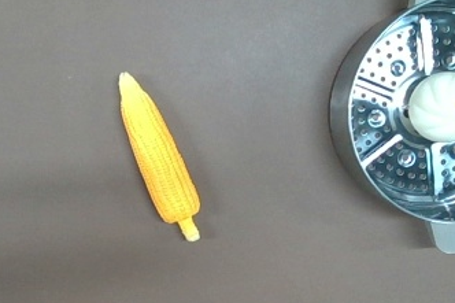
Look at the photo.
From the image, the width of the corn is estimated at 0.046 m.
Taking its longest dimension, the corn measures about 0.210 m.
The picture puts the corn at a depth of 0.596 m.
